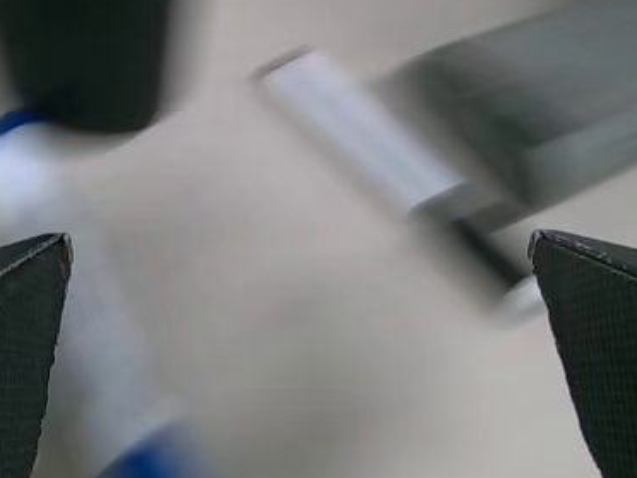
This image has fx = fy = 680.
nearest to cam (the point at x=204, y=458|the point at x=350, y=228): point at x=204, y=458
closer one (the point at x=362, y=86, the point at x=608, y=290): point at x=608, y=290
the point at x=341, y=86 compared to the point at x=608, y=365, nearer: point at x=608, y=365
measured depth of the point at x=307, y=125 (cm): 20.9
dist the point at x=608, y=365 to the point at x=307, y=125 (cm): 13.7
